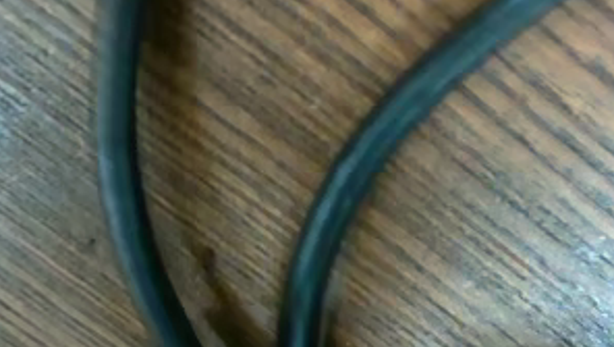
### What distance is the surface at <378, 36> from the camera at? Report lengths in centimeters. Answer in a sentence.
The surface at <378, 36> is at a depth of 8.0 cm.

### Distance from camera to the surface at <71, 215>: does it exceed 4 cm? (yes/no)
yes

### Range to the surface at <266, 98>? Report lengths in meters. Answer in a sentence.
The estimated depth of the surface at <266, 98> from the camera is 0.083 m.

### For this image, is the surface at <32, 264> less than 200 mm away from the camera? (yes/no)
yes

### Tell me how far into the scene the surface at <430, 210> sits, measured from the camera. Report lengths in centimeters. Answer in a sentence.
The distance between the lens and the surface at <430, 210> is 8.7 cm.

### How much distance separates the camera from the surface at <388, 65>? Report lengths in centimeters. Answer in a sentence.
The distance between the lens and the surface at <388, 65> is 8.1 cm.

